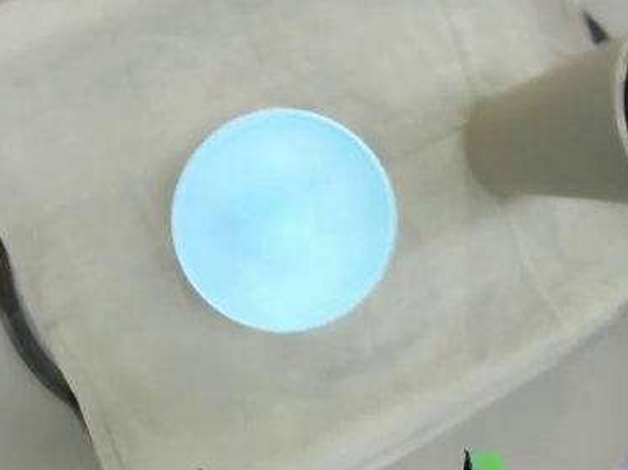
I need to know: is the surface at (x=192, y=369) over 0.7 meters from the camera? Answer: no
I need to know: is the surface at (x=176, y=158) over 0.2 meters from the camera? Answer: yes
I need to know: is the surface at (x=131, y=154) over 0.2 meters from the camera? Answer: yes
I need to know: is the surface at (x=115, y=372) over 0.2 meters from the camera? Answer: yes
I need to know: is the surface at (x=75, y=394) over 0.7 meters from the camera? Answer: no
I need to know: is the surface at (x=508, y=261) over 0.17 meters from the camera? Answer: yes
